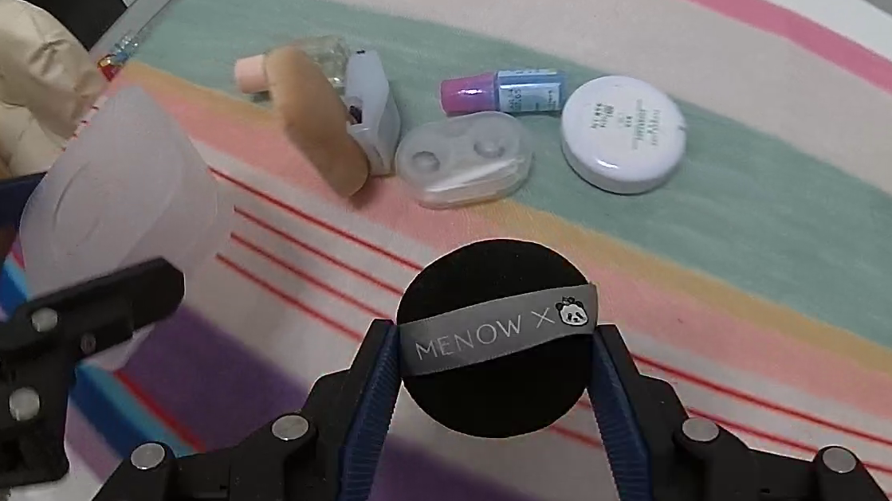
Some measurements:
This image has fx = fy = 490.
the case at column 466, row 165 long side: 6cm
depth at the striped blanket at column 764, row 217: 20cm
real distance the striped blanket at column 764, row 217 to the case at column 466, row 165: 14cm
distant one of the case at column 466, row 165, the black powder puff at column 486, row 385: the case
